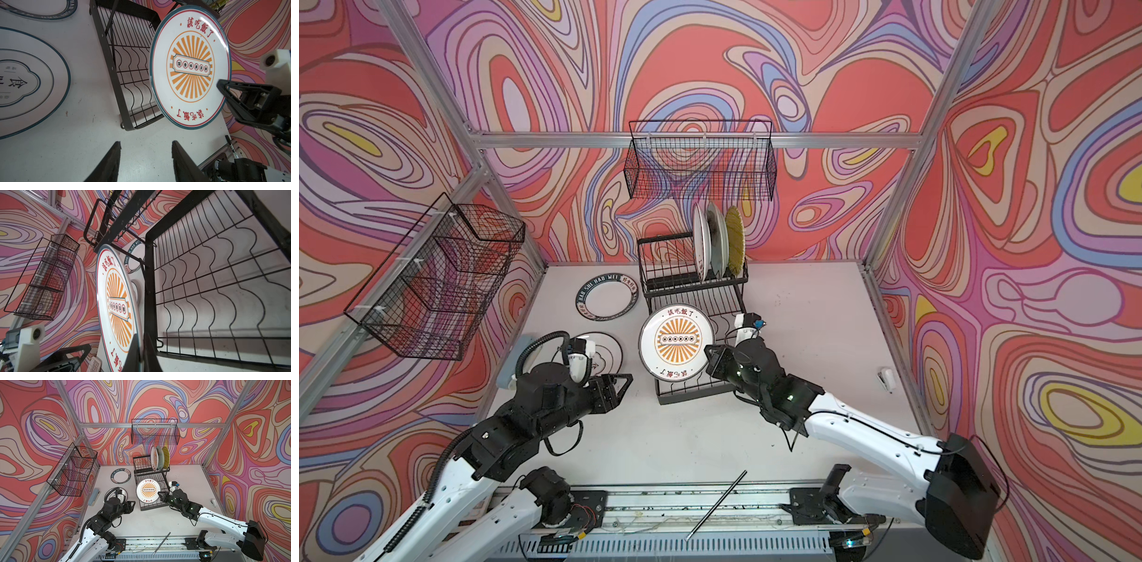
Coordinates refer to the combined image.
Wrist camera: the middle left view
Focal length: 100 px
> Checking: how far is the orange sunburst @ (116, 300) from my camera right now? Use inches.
about 6.0 in
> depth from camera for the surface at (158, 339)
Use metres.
about 0.290 m
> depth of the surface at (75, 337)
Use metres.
about 0.591 m
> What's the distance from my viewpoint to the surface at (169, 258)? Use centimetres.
about 34.9 cm
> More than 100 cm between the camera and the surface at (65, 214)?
no
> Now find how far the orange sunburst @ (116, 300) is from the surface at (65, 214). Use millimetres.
about 750 mm
